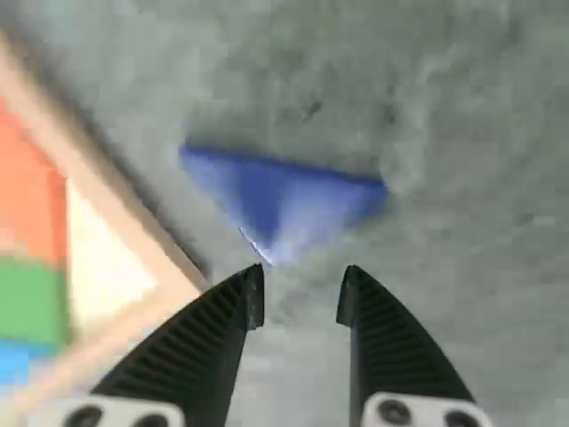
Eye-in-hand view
Question: Along the viewing direction, how far away is the spot at (271, 130)? Roughly is fine. Reply in plain English.
Answer: The distance from the camera to the spot at (271, 130) is 0.12 m.

Question: Along the viewing direction, how far away is the spot at (361, 275)? Roughly is fine. Reply in plain English.
Answer: The distance from the camera to the spot at (361, 275) is 0.12 m.

Question: Along the viewing direction, how far away is the spot at (364, 113)? Roughly is fine. Reply in plain English.
Answer: The distance from the camera to the spot at (364, 113) is 0.12 m.

Question: Along the viewing direction, how far away is the spot at (353, 29)? Roughly is fine. Reply in plain English.
Answer: The distance from the camera to the spot at (353, 29) is 0.11 m.

Question: Along the viewing direction, how far away is the spot at (211, 198)? Roughly is fine. Reply in plain English.
Answer: The distance from the camera to the spot at (211, 198) is 0.13 m.

